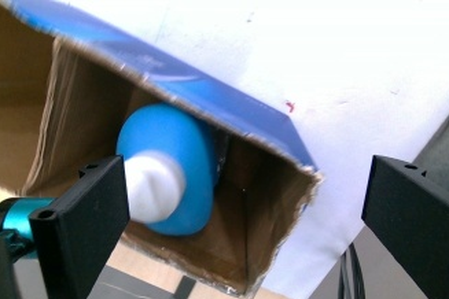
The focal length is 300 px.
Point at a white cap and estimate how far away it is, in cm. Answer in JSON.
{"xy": [154, 172], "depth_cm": 13.3}
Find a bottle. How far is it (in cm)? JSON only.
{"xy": [165, 140], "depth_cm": 15.0}
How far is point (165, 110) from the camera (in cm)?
15.8
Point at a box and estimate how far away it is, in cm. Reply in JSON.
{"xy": [40, 82], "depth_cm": 31.4}
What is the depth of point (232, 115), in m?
0.172
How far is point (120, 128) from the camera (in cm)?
32.5
